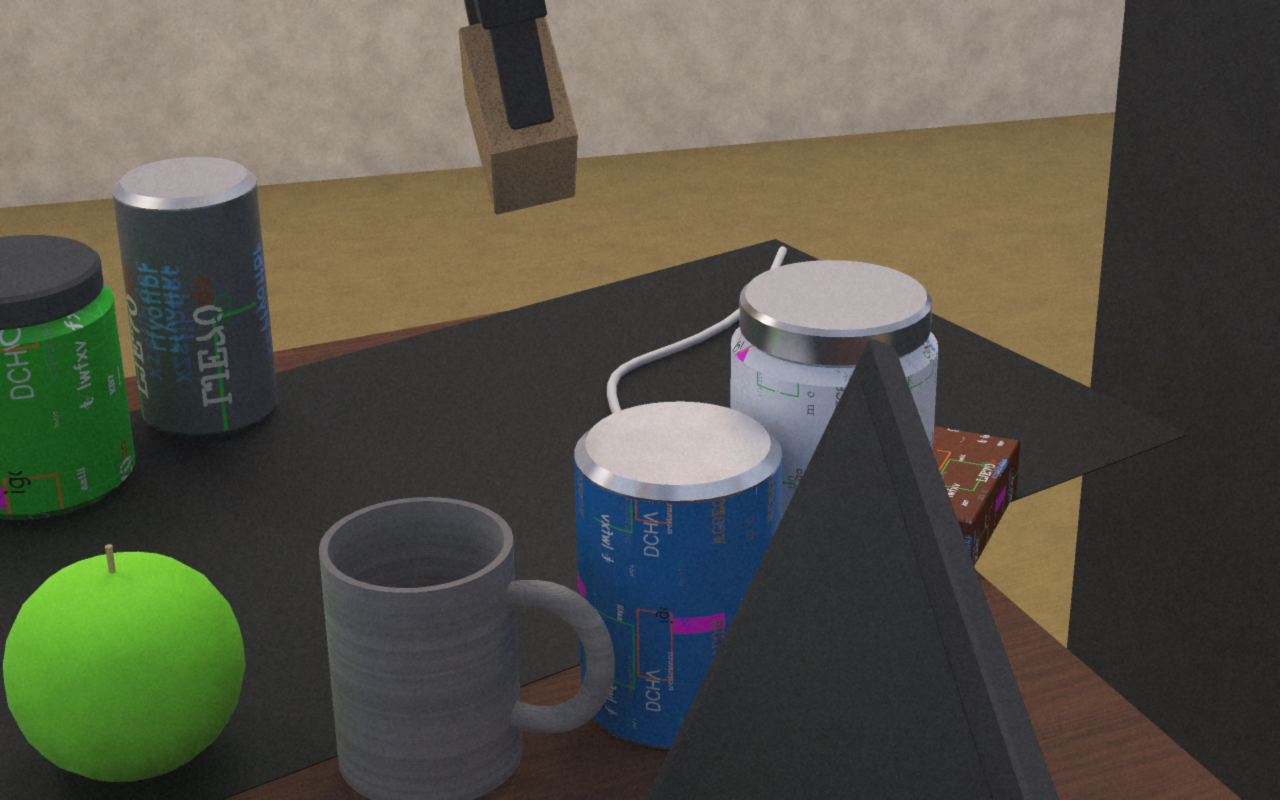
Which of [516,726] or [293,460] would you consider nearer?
[516,726]

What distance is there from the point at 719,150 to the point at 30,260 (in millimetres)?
3027

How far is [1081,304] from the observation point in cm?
317.4

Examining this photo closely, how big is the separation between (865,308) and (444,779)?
225 mm

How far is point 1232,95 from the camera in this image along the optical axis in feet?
3.74

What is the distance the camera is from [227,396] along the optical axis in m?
0.97

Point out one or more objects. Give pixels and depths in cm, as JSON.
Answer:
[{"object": "can", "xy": [196, 295], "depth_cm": 94.4}]

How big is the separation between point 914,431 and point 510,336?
1.975 feet

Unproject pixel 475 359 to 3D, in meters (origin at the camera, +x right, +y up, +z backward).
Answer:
(-0.085, 0.021, -1.059)

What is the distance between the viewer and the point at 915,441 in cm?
49.5

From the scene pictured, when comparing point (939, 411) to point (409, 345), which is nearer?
point (939, 411)

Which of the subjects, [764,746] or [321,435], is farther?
[321,435]

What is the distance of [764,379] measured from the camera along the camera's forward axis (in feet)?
2.43

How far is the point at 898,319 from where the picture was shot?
73.2 centimetres

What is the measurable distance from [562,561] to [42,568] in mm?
221

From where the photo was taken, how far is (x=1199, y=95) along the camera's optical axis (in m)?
1.17

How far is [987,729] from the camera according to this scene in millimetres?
391

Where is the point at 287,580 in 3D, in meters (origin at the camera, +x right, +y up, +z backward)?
(-0.148, -0.076, -0.858)
